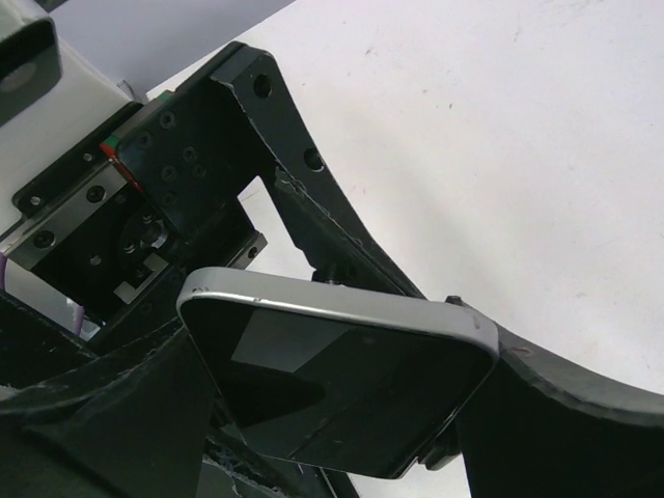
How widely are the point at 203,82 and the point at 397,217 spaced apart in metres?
0.294

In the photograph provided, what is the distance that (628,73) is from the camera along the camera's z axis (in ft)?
1.408

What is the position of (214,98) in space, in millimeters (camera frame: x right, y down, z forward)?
(-40, -51, 149)

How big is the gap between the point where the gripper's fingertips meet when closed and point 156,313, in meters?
0.066

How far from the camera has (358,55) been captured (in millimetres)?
532

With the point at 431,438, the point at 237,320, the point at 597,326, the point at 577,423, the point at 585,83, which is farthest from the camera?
the point at 585,83

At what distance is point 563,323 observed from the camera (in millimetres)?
342

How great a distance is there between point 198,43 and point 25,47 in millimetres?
620

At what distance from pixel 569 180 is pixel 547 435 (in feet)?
1.238

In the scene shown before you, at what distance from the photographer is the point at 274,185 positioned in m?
0.170

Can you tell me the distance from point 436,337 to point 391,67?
1.565 ft

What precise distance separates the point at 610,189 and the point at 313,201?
1.084 feet

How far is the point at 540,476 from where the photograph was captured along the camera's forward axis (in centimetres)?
7.7

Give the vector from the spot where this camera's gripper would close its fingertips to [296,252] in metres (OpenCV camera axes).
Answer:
(-0.036, -0.015, 0.282)

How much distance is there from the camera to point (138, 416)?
3.19 inches

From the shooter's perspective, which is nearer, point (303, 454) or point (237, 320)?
point (237, 320)

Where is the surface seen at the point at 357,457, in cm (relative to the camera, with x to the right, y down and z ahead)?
(0.7, 6.2, 13.2)

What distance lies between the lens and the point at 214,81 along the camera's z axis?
0.470ft

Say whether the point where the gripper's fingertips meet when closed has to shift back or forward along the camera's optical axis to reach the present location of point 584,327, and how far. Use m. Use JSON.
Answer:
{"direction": "forward", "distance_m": 0.188}

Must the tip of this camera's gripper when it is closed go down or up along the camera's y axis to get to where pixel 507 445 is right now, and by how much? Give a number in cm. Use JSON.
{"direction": "down", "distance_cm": 2.4}

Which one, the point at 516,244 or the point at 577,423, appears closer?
the point at 577,423

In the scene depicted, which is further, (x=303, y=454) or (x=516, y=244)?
(x=516, y=244)

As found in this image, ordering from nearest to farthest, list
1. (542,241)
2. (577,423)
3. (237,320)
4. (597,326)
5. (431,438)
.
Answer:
(577,423) → (237,320) → (431,438) → (597,326) → (542,241)

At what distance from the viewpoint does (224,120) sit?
0.512 feet

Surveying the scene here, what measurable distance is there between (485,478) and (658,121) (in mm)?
427

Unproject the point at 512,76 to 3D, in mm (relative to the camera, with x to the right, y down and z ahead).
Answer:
(187, -182, 462)

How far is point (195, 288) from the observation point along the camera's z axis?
0.304 feet
